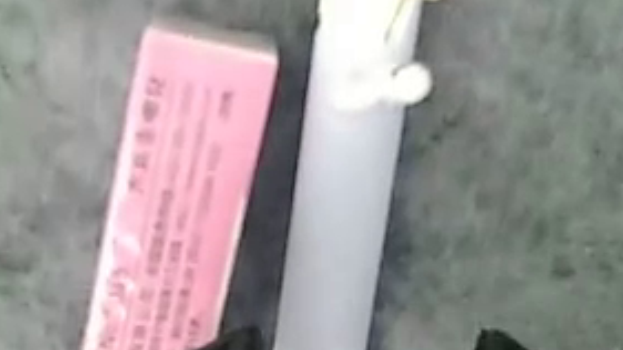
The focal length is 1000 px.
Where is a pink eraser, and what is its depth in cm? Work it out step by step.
Pixel: (169, 229)
Endpoints: (104, 223), (235, 247)
Size in the image = sqrt((235 - 104)^2 + (247 - 223)^2) = 133 px
Real size: about 1.6 cm
Depth = focal length * real size / size in the image = 1000 * 1.6 / 133 = 12.0 cm
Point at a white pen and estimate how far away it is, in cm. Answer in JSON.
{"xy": [366, 94], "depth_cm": 12.2}
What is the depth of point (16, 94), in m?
0.128
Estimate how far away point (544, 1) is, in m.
0.124
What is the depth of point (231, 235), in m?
0.123
